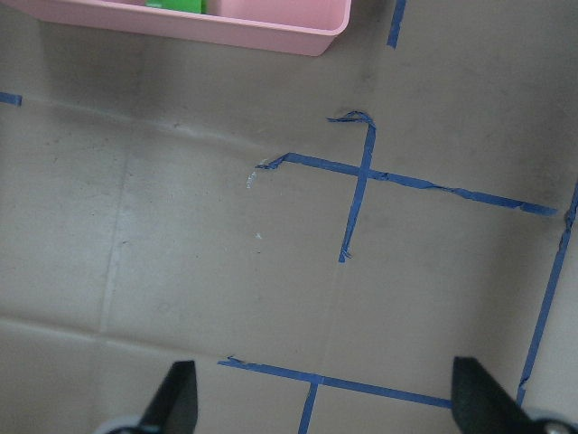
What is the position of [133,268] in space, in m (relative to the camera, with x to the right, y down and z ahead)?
(-0.174, 0.056, 0.464)

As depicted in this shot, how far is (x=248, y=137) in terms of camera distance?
450mm

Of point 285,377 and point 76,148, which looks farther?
point 285,377

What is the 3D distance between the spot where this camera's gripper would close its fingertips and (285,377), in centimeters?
34.5

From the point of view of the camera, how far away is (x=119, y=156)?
0.451 m

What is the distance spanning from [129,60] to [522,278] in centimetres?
49.0

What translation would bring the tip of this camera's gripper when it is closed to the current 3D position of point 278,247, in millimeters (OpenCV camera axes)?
(-25, -24, 304)

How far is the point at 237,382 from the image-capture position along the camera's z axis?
480 millimetres

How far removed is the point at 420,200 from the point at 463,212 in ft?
0.165

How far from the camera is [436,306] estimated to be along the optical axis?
1.556 feet

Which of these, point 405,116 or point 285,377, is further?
point 285,377

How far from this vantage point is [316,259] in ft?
1.530

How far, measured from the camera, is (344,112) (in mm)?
449

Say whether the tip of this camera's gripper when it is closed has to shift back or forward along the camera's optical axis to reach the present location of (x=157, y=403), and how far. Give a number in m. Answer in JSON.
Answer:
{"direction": "back", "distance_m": 0.044}

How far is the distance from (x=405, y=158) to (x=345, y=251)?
120mm

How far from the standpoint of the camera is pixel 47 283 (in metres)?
0.464

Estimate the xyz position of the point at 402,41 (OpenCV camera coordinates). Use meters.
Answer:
(0.117, -0.185, 0.442)

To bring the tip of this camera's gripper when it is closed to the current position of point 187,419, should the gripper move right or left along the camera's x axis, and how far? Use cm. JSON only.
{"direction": "left", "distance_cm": 4.5}

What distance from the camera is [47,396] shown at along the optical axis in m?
0.479

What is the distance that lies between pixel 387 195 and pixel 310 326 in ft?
0.559

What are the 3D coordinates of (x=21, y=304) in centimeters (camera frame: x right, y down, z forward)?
(-30.1, 9.7, 46.7)

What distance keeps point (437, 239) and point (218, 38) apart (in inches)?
12.25

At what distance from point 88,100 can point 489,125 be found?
428 mm

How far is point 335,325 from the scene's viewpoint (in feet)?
1.558
